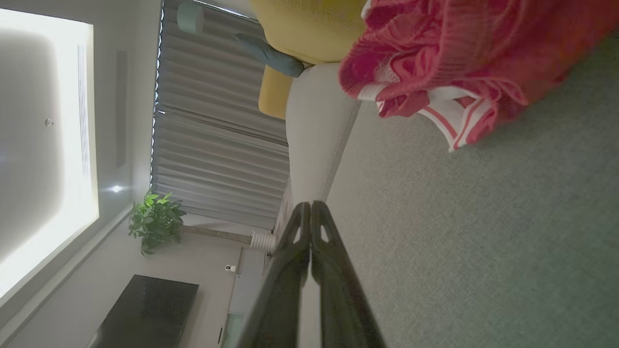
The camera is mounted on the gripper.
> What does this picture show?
A tilted view of a living room shows a dark gripper above a grey sofa with a crumpled red and white cloth on it, with a yellow item, curtains, a plant and a dark screen beyond.
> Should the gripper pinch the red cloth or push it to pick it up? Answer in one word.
Pinch
> Measure the surface at (479,266) to the spot seen at (460,47), straight line. (Unit: m) Answer in a sentence.
I get 0.12m.
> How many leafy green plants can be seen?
There is one leafy green plant.
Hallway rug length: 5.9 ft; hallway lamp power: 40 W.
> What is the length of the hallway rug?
5.9 ft
